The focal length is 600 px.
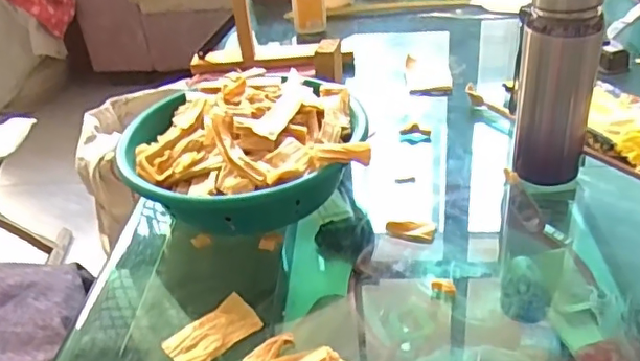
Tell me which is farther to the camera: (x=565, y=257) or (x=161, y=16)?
(x=161, y=16)

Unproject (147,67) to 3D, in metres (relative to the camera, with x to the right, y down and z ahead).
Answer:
(-0.607, -0.400, 2.132)

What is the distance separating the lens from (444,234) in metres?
0.919

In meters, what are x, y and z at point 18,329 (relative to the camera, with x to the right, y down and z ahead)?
(-0.298, 0.147, 0.603)

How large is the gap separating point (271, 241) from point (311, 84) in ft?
0.722

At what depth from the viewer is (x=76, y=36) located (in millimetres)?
2111

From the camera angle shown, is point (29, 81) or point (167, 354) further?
point (29, 81)

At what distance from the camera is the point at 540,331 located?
2.501 ft

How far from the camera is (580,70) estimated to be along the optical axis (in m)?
0.588

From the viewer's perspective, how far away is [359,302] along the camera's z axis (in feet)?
2.930

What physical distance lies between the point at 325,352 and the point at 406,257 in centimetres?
47.0

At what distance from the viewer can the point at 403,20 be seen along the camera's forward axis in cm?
123.5

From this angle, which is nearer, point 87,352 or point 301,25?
point 87,352

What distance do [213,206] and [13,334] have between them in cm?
23.6

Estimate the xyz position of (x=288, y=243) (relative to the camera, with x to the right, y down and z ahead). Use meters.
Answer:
(-0.053, 0.105, 1.007)

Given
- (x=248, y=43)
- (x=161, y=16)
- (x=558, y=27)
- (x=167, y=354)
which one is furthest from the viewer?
(x=161, y=16)

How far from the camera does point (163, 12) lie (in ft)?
6.371

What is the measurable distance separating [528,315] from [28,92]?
1788 millimetres

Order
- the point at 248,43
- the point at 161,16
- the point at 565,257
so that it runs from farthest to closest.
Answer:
1. the point at 161,16
2. the point at 248,43
3. the point at 565,257

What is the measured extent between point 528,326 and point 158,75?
1.690 metres

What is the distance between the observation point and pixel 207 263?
0.972 metres

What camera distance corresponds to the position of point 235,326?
527mm

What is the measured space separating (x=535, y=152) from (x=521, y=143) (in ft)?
0.060
